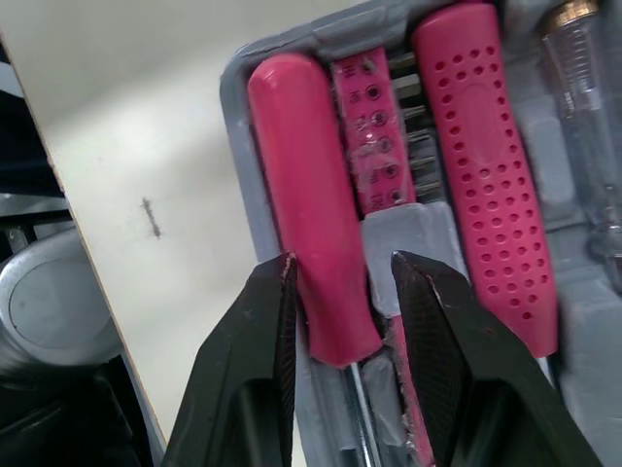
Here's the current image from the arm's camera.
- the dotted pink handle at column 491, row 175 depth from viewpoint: 111 mm.
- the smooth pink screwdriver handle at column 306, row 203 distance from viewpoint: 107 mm.
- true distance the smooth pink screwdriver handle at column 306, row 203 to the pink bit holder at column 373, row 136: 29 mm.
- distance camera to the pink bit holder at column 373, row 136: 113 mm.
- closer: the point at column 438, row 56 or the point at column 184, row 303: The point at column 438, row 56.
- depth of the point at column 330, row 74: 115 mm.
